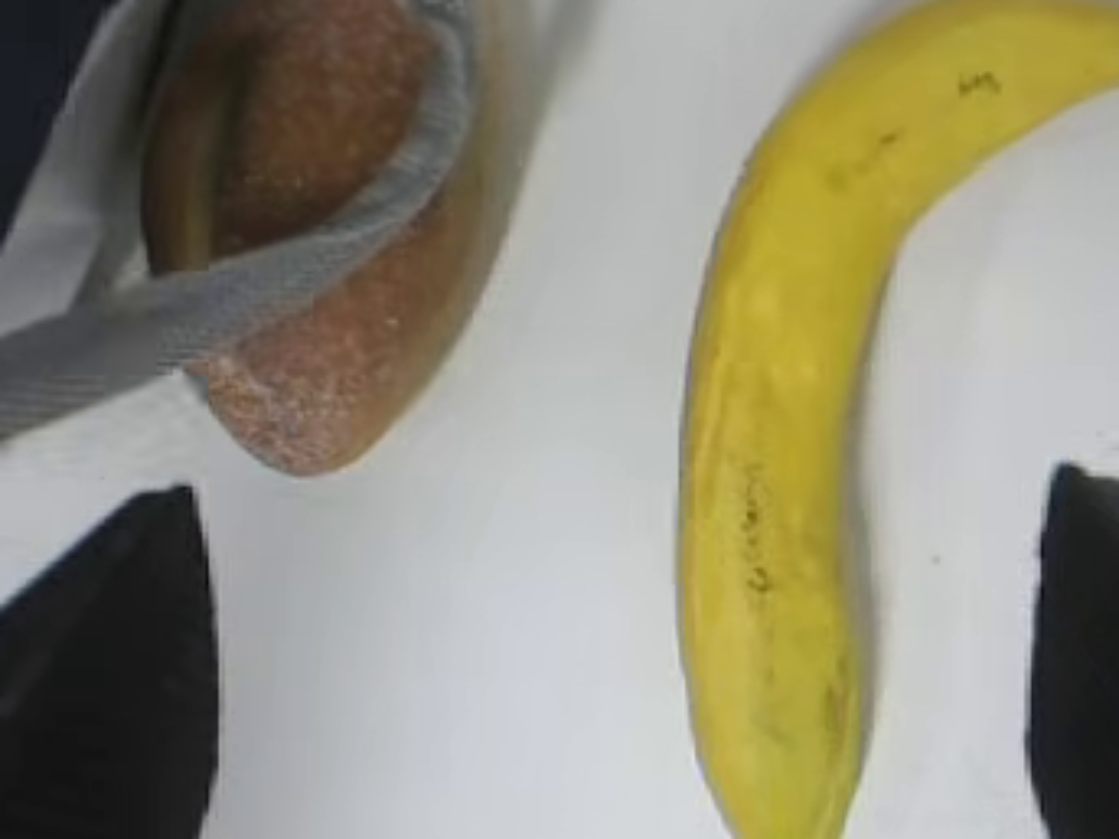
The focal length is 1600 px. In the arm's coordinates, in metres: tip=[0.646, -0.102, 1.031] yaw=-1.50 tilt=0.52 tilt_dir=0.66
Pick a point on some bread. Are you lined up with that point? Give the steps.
Bread: pixel (360, 350)
Spot straight below the gripper: (929, 371)
Offset right in the image ≈ -0.107 m
Offset up in the image ≈ 0.007 m
Image right, in the arm's axes = (cos(yaw), sin(yaw)) = (cos(-1.50), sin(-1.50)) = (0.071, -0.997)
Image up, in the arm's axes = (-sin(yaw), cos(yaw)) = (0.997, 0.071)
Move = offset right · image right + offset up · image up = -0.107 · (0.071, -0.997) + 0.007 · (0.997, 0.071) = (-0.001, 0.107) m
Target = tip + move = (0.646, -0.102) + (-0.001, 0.107) = (0.645, 0.005) m
Length of the move = √((-0.001)² + 0.107²) = 0.107 m
Lined up (within 0.02 m)? 0.107 ≥ 0.02, so no
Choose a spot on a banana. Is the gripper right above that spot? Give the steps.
Banana: pixel (807, 426)
Spot straight below the gripper: (929, 371)
Offset right in the image ≈ -0.021 m
Offset up in the image ≈ -0.010 m
Image right, in the arm's axes = (cos(yaw), sin(yaw)) = (cos(-1.50), sin(-1.50)) = (0.071, -0.997)
Image up, in the arm's axes = (-sin(yaw), cos(yaw)) = (0.997, 0.071)
Move = offset right · image right + offset up · image up = -0.021 · (0.071, -0.997) + (-0.010) · (0.997, 0.071) = (-0.011, 0.020) m
Target = tip + move = (0.646, -0.102) + (-0.011, 0.020) = (0.635, -0.082) m
Length of the move = √((-0.011)² + 0.020²) = 0.023 m
Lined up (within 0.02 m)? 0.023 ≥ 0.02, so no
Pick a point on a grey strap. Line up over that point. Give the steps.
Grey strap: pixel (76, 341)
Spot straight below the gripper: (929, 371)
Offset right in the image ≈ -0.118 m
Offset up in the image ≈ 0.012 m
Image right, in the arm's axes = (cos(yaw), sin(yaw)) = (cos(-1.50), sin(-1.50)) = (0.071, -0.997)
Image up, in the arm's axes = (-sin(yaw), cos(yaw)) = (0.997, 0.071)
Move = offset right · image right + offset up · image up = -0.118 · (0.071, -0.997) + 0.012 · (0.997, 0.071) = (0.004, 0.118) m
Target = tip + move = (0.646, -0.102) + (0.004, 0.118) = (0.650, 0.016) m
Length of the move = √(0.004² + 0.118²) = 0.118 m
Lined up before moving (within 0.02 m)? 0.118 ≥ 0.02, so no
